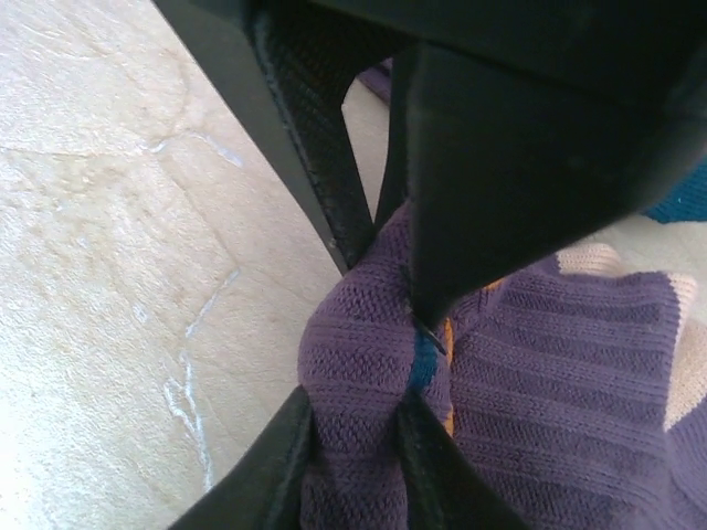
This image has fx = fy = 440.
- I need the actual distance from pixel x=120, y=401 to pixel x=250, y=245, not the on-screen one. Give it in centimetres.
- About 4.9 centimetres.
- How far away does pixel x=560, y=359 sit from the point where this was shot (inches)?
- Roughly 4.4 inches.
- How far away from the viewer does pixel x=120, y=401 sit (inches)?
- Roughly 3.9 inches.
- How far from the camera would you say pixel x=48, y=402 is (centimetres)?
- 9.5 centimetres.
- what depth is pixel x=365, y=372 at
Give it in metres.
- It's 0.076 metres away.
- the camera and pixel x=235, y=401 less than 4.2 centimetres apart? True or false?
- false
